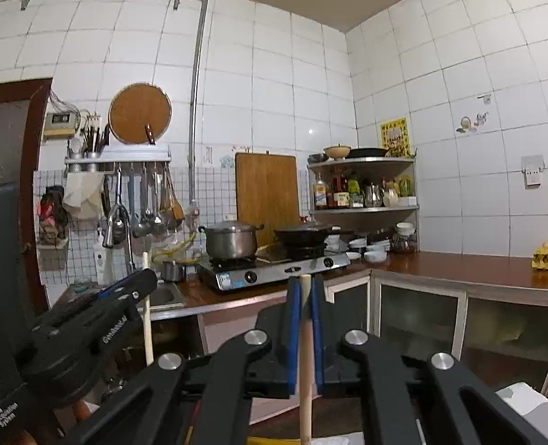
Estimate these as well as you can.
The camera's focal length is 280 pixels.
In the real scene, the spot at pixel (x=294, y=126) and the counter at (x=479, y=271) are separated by 1.47 meters, point to point.
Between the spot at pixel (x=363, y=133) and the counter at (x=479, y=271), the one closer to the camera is the counter at (x=479, y=271).
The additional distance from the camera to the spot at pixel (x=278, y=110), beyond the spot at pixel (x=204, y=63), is 0.27 meters.
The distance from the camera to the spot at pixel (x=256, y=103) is 1.71 meters.
